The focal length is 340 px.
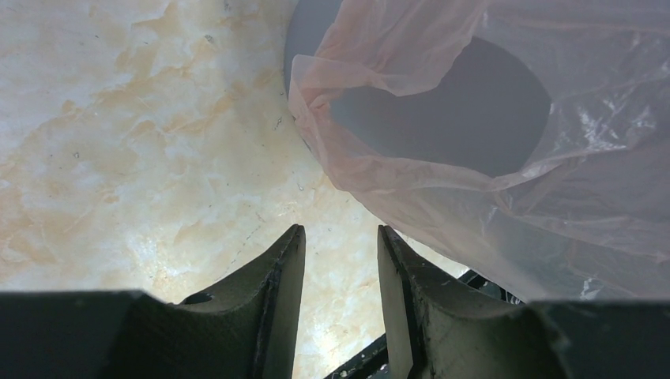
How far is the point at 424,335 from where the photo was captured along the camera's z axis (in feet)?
0.216

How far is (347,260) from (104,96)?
0.699ft

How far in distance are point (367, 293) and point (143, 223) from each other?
0.203 metres

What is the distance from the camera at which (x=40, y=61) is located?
0.171 m

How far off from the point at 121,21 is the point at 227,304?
0.637ft

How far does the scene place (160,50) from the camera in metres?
0.200

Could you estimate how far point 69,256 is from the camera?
0.190 m

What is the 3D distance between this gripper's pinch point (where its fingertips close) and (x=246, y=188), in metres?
0.116

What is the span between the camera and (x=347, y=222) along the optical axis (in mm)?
297

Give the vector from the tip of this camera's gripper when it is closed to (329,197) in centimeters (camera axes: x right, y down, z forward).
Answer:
(-0.9, -1.3, 13.4)

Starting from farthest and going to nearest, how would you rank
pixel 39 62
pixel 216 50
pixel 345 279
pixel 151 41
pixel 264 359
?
pixel 345 279 → pixel 216 50 → pixel 151 41 → pixel 39 62 → pixel 264 359

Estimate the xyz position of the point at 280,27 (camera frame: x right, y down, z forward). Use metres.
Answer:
(-0.042, -0.114, 0.238)

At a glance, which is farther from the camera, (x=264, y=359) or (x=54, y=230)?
(x=54, y=230)

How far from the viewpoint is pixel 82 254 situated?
0.635ft

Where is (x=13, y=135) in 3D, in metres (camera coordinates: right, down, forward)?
(-0.165, -0.027, 0.170)

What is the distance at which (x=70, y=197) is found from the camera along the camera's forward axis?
0.186 meters

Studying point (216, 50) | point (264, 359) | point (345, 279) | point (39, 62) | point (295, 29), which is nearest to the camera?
point (264, 359)

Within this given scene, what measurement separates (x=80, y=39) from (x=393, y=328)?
0.210m

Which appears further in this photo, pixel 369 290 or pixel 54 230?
pixel 369 290

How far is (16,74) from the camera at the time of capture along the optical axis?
0.549 ft

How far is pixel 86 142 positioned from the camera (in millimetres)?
187

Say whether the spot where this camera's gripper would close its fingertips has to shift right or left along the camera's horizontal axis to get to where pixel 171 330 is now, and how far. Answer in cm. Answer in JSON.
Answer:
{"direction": "left", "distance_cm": 2.0}

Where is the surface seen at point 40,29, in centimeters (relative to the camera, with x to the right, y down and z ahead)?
(-15.1, -8.0, 17.0)

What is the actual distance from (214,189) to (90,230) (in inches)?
2.86

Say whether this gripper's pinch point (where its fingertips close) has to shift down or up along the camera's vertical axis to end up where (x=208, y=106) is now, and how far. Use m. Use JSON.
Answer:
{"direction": "up", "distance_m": 0.073}

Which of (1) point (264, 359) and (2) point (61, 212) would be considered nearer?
(1) point (264, 359)

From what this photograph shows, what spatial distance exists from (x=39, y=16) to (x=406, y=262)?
212 mm
